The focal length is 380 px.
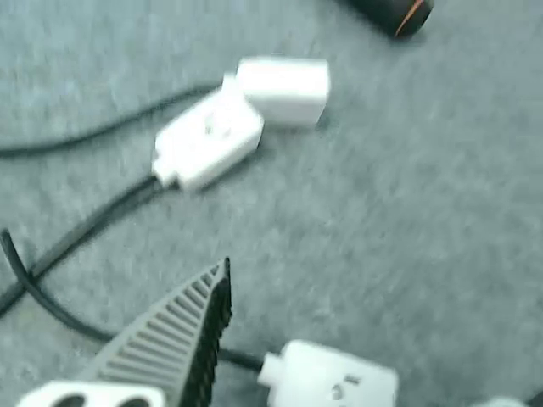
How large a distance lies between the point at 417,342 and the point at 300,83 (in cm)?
14.5

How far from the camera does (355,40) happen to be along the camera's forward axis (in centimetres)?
26.4

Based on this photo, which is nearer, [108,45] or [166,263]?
[166,263]

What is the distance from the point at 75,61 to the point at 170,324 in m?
0.179

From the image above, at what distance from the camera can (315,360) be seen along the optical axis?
0.159 m

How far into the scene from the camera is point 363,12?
268 millimetres

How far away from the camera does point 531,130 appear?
0.271m

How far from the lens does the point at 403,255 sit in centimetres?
21.0

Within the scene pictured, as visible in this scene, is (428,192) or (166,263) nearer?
(166,263)

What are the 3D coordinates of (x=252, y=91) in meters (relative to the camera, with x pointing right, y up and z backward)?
(-0.009, 0.058, -0.197)

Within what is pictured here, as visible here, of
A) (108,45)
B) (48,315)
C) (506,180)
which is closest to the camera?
(48,315)

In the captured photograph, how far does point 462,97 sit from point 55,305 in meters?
0.274

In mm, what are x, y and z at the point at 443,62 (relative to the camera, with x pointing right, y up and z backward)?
(125, 102, -276)

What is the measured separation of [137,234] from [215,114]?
70mm

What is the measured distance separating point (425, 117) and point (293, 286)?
0.483 ft

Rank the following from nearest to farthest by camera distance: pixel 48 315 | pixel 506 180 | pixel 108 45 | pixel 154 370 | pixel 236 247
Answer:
pixel 154 370 < pixel 48 315 < pixel 236 247 < pixel 108 45 < pixel 506 180

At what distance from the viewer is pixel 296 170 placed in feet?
0.707

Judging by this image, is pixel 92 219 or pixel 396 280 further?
pixel 396 280

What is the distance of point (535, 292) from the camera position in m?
0.220

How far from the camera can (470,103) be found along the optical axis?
0.876 feet

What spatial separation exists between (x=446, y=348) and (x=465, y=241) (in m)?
0.063

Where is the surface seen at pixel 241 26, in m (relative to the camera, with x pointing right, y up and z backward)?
(-0.018, 0.114, -0.246)

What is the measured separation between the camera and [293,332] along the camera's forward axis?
181 millimetres
